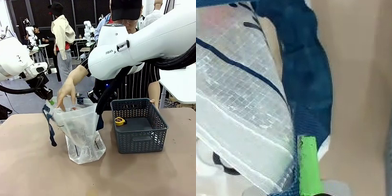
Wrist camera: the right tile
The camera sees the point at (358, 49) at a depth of 321 mm.
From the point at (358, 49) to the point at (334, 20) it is 35 mm.
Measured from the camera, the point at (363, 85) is 330 mm away.
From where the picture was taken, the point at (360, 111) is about 337 mm away.
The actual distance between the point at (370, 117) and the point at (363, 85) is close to 33 mm.
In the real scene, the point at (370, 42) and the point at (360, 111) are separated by 67 mm, point to point.
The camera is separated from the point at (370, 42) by 318 mm.
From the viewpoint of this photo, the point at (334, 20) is 316 mm away.
